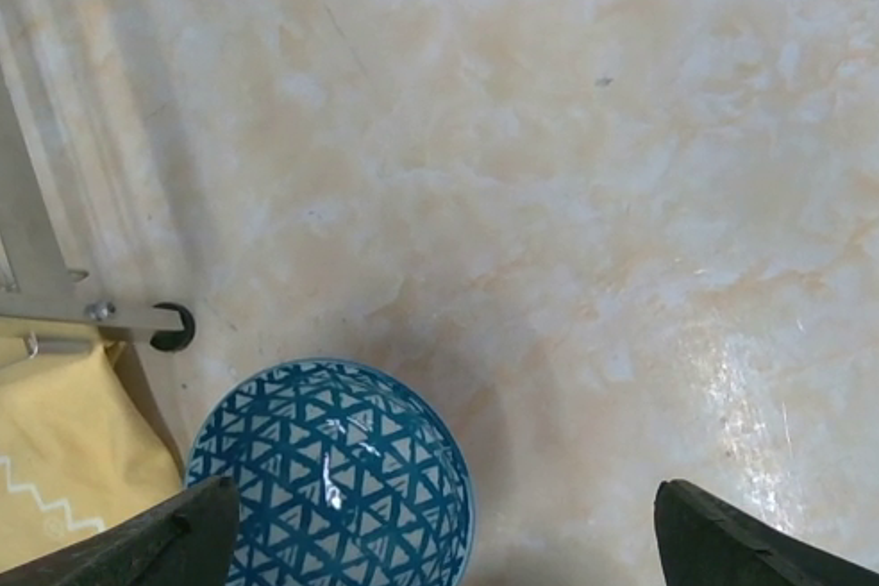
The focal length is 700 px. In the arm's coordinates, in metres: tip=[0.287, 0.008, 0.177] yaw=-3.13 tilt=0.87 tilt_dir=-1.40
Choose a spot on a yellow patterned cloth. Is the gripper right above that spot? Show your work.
Yellow patterned cloth: pixel (9, 472)
Where the gripper would land: (519, 437)
Gap right in the picture ~ -0.238 m
Gap up in the picture ~ -0.019 m
Picture right, in the arm's axes = (cos(yaw), sin(yaw)) = (cos(-3.13), sin(-3.13)) = (-1.000, -0.012)
Picture up, in the arm's axes = (-sin(yaw), cos(yaw)) = (0.012, -1.000)
Move = gap right * picture right + gap up * picture up = -0.238 * (-1.000, -0.012) + (-0.019) * (0.012, -1.000) = (0.238, 0.022) m
Target = tip + move = (0.287, 0.008) + (0.238, 0.022) = (0.525, 0.030) m
Length of the move = sqrt(0.238**2 + 0.022**2) = 0.239 m
Lined up (within 0.02 m)? 0.239 >= 0.02, so no
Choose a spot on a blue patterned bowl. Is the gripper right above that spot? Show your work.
Blue patterned bowl: pixel (347, 470)
Where the gripper would land: (519, 437)
Gap right in the picture ~ -0.076 m
Gap up in the picture ~ -0.015 m
Picture right, in the arm's axes = (cos(yaw), sin(yaw)) = (cos(-3.13), sin(-3.13)) = (-1.000, -0.012)
Picture up, in the arm's axes = (-sin(yaw), cos(yaw)) = (0.012, -1.000)
Move = gap right * picture right + gap up * picture up = -0.076 * (-1.000, -0.012) + (-0.015) * (0.012, -1.000) = (0.076, 0.016) m
Target = tip + move = (0.287, 0.008) + (0.076, 0.016) = (0.363, 0.024) m
Length of the move = sqrt(0.076**2 + 0.016**2) = 0.078 m
Lined up (within 0.02 m)? 0.078 >= 0.02, so no
